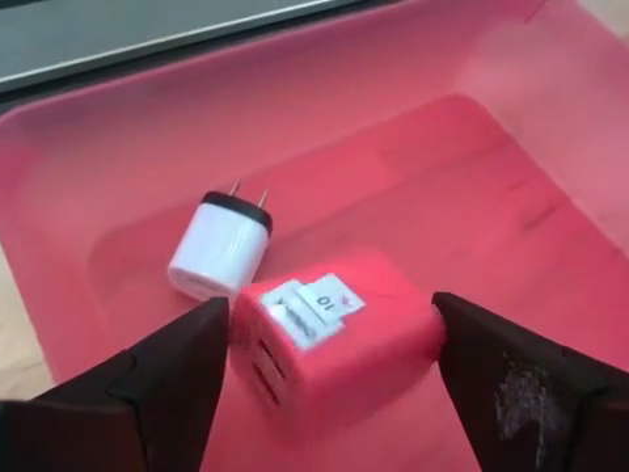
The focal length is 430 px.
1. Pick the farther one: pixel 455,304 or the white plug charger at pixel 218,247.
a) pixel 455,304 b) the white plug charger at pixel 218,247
b)
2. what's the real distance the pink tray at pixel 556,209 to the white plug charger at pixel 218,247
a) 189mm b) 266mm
a)
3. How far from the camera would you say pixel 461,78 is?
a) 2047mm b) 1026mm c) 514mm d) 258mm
d)
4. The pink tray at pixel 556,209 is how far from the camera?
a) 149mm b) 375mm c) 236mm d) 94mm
c)
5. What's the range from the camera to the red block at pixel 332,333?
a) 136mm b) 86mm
b)
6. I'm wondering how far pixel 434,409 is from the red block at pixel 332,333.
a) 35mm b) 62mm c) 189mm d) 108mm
d)
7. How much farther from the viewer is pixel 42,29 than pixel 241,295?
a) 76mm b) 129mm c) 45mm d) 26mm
b)
